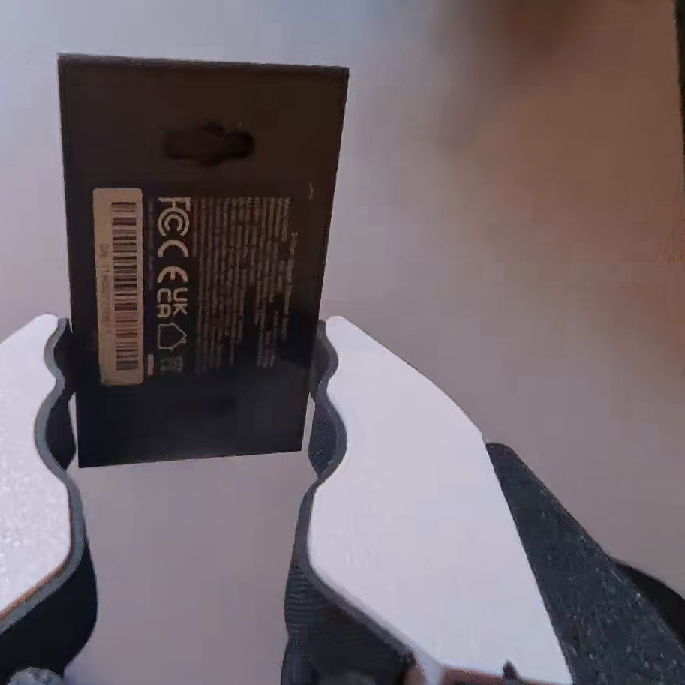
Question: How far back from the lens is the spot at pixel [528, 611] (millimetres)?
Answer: 74

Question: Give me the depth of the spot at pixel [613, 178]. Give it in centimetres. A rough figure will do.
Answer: 33

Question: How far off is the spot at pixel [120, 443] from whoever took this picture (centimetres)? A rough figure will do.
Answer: 13

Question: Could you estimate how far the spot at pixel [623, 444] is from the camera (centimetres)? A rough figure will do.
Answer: 32

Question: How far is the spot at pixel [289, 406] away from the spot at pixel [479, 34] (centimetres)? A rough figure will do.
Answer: 24

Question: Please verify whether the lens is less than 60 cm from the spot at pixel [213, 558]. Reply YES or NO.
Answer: YES.

